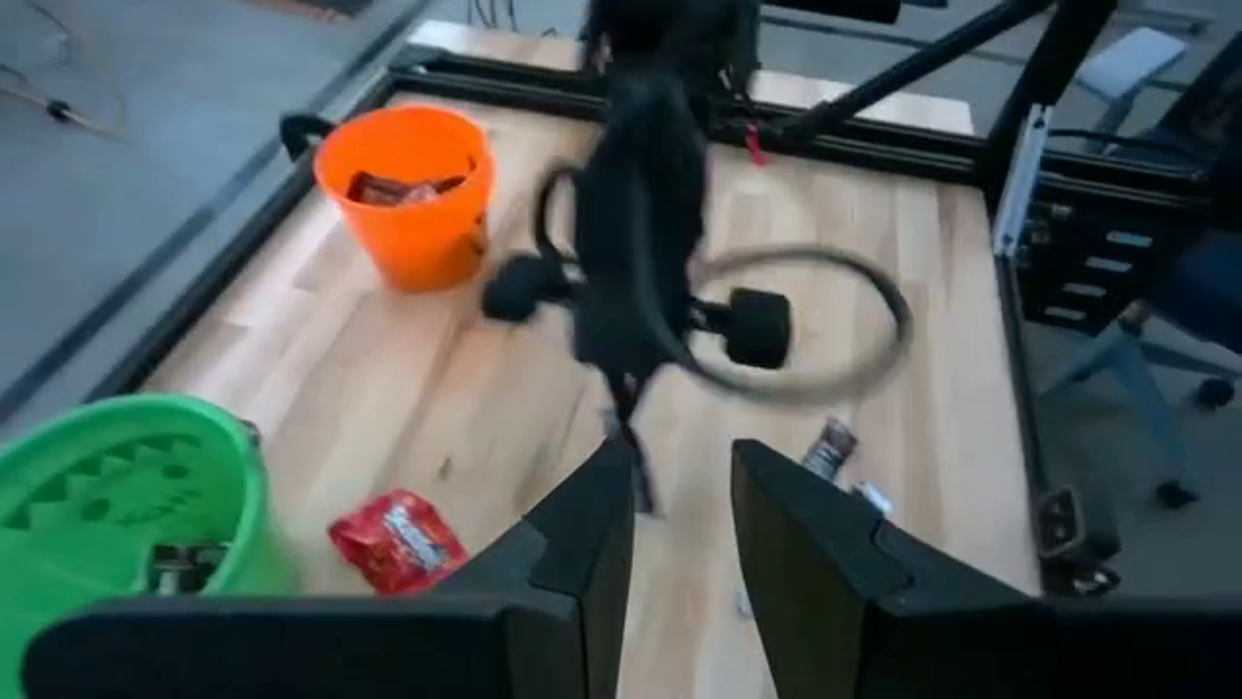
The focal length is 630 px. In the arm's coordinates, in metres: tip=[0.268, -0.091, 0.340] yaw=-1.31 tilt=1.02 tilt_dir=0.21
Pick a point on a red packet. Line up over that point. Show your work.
Red packet: at (394, 536)
Spot straight below the gripper: below the image
Gap right in the image ≈ -0.148 m
Gap up in the image ≈ 0.121 m
Image right, in the arm's axes = (cos(yaw), sin(yaw)) = (cos(-1.31), sin(-1.31)) = (0.258, -0.966)
Image up, in the arm's axes = (-sin(yaw), cos(yaw)) = (0.966, 0.258)
Move = gap right * image right + gap up * image up = -0.148 * (0.258, -0.966) + 0.121 * (0.966, 0.258) = (0.079, 0.174) m
New position = tip + move = (0.268, -0.091) + (0.079, 0.174) = (0.347, 0.083) m
Distance to move = sqrt(0.079^2 + 0.174^2) = 0.191 m
Lined up before moving (within 0.02 m)? 0.191 >= 0.02, so no
